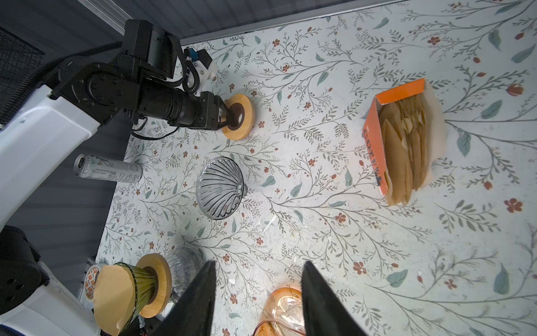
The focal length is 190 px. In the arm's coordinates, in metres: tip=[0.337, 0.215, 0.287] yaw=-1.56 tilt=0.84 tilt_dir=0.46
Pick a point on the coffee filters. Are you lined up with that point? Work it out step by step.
Coffee filters: pixel (403, 146)
Going straight down, the gripper lands at: (324, 232)
Gap right in the picture: about 0.112 m
Gap up in the picture: about 0.102 m
Picture right, in the arm's axes = (cos(yaw), sin(yaw)) = (cos(-1.56), sin(-1.56)) = (0.011, -1.000)
Picture up, in the arm's axes = (-sin(yaw), cos(yaw)) = (1.000, 0.011)
Move = gap right * picture right + gap up * picture up = 0.112 * (0.011, -1.000) + 0.102 * (1.000, 0.011) = (0.103, -0.111) m
Goal = tip + move = (0.337, 0.215) + (0.103, -0.111) = (0.440, 0.104) m
Length of the move = sqrt(0.103^2 + (-0.111)^2) = 0.151 m
Lined up (within 0.02 m)? 0.151 >= 0.02, so no
